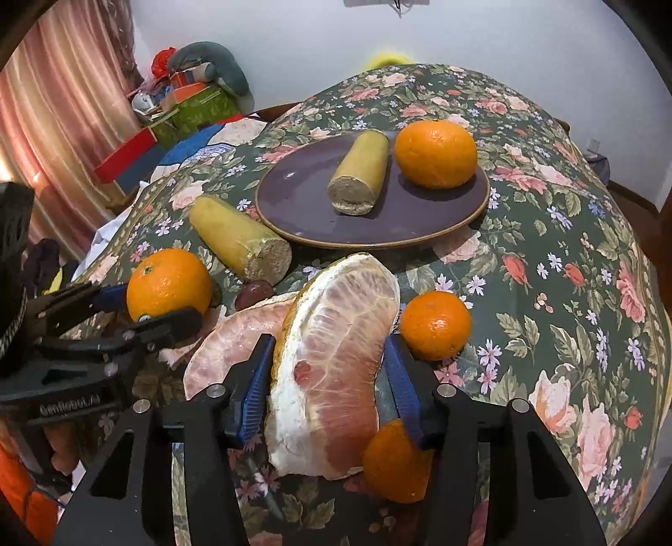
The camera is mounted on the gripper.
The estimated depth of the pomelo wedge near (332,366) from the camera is 98 millimetres.
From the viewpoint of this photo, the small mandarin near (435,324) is 101 millimetres away.
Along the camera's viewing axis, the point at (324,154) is 247 millimetres out.
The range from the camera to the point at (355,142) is 207 millimetres.
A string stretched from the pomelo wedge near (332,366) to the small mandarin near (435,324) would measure 46 millimetres.
